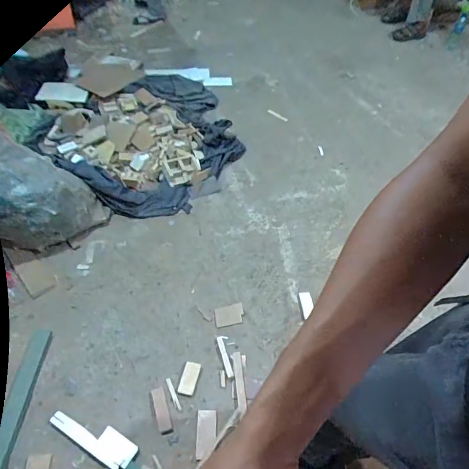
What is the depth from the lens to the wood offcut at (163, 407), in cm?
117.4
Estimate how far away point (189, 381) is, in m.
1.23
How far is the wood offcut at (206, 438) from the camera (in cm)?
114.8
